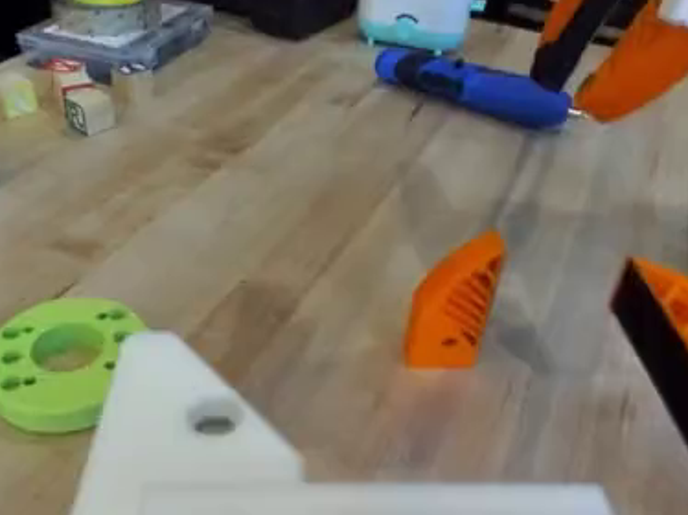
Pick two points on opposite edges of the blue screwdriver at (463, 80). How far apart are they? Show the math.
Actual size ≈ 20.3 cm
Endpoints: (380, 53), (568, 115)
Apparent size = √((568 - 380)² + (115 - 53)²) = 198 px
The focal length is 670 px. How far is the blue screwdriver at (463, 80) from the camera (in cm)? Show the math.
Depth = focal length · actual size / apparent size = 670 · 20.3 / 198 = 68.7 cm
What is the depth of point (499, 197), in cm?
55.6
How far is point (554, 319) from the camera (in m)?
0.437
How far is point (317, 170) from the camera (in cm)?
57.3
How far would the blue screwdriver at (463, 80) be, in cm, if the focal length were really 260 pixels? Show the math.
Depth = focal length · actual size / apparent size = 260 · 20.3 / 198 = 26.7 cm
